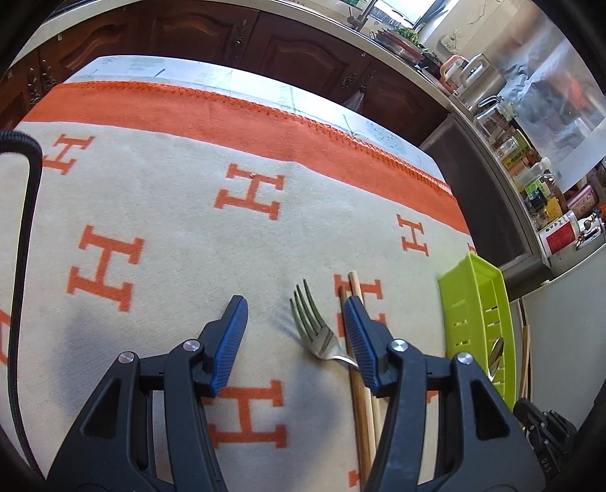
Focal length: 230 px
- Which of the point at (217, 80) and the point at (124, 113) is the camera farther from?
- The point at (217, 80)
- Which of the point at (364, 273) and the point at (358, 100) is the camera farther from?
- The point at (358, 100)
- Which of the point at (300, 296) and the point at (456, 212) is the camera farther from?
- The point at (456, 212)
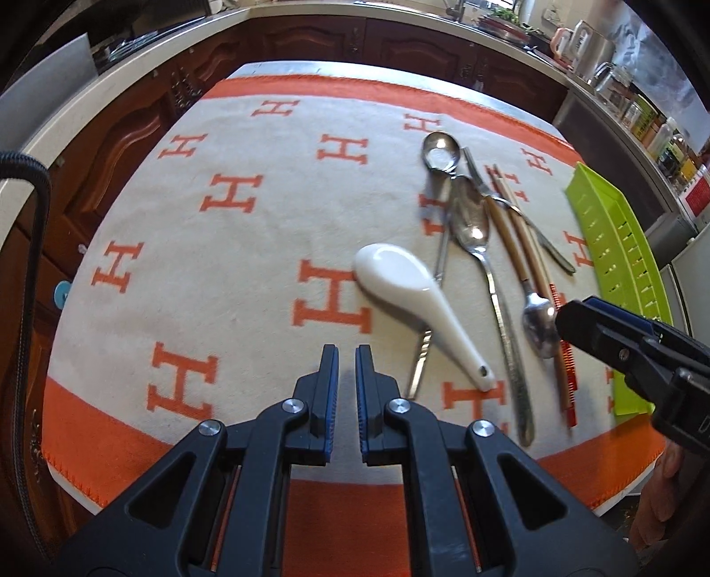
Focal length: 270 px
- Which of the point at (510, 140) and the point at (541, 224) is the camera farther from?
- The point at (510, 140)
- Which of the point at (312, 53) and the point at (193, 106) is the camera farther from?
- The point at (312, 53)
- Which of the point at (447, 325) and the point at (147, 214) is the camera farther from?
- The point at (147, 214)
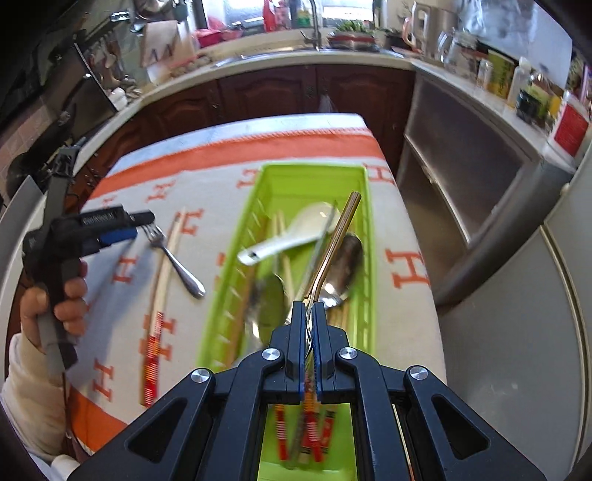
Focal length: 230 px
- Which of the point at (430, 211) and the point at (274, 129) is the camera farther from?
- The point at (430, 211)
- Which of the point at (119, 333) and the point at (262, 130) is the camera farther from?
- The point at (262, 130)
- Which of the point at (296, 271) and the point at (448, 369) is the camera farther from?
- The point at (448, 369)
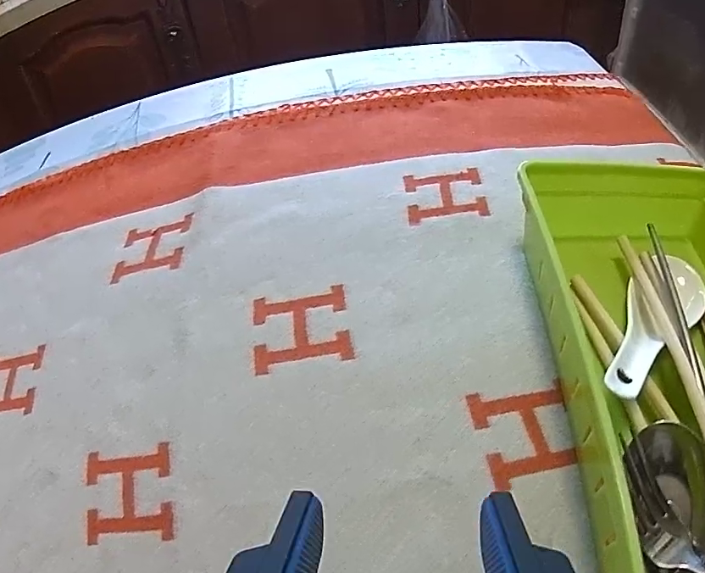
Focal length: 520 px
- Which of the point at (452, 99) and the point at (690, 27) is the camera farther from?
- The point at (690, 27)
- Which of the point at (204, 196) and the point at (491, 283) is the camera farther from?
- The point at (204, 196)
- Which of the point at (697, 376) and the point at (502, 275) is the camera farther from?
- The point at (502, 275)
